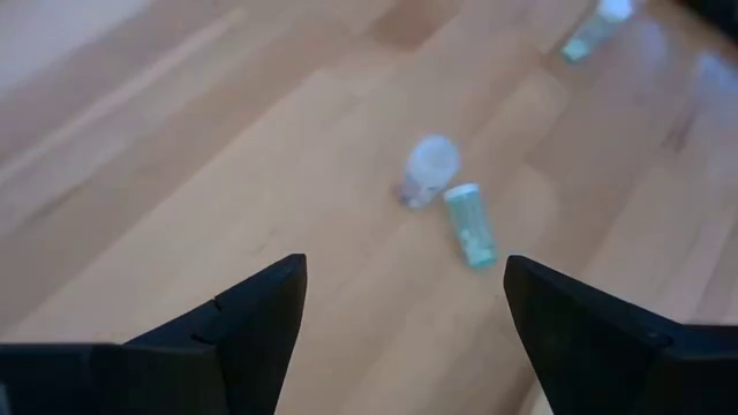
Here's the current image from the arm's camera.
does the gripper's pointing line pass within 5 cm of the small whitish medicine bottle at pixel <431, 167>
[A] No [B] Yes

[B] Yes

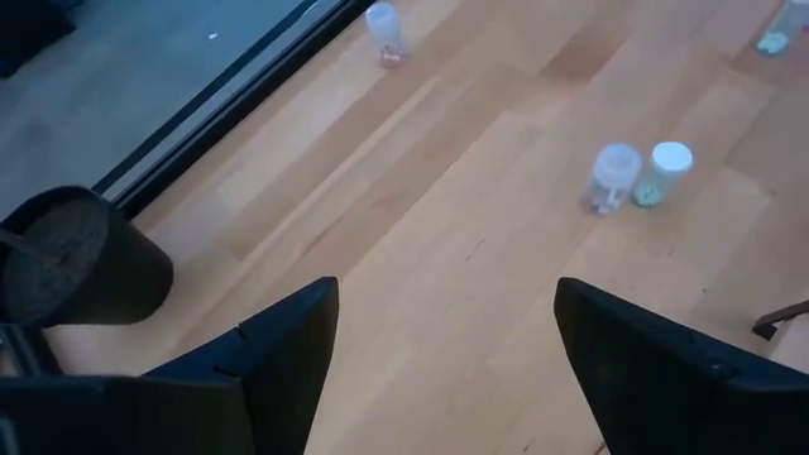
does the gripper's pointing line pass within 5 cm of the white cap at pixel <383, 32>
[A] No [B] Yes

[A] No

